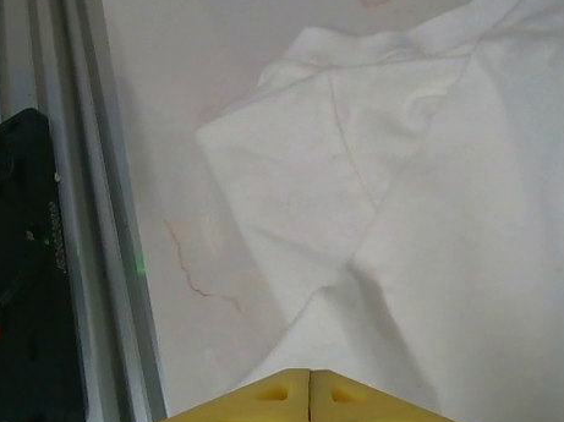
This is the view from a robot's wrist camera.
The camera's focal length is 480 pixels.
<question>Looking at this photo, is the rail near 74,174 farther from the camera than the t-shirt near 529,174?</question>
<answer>Yes</answer>
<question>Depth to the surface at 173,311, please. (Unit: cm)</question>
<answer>Around 21.4 centimeters</answer>
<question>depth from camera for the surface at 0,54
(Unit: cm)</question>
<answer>Around 36.0 centimeters</answer>
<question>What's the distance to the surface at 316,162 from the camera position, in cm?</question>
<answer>Around 20.6 centimeters</answer>
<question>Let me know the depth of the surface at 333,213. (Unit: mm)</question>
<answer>Around 197 millimeters</answer>
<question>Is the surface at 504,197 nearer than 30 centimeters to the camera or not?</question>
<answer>Yes</answer>
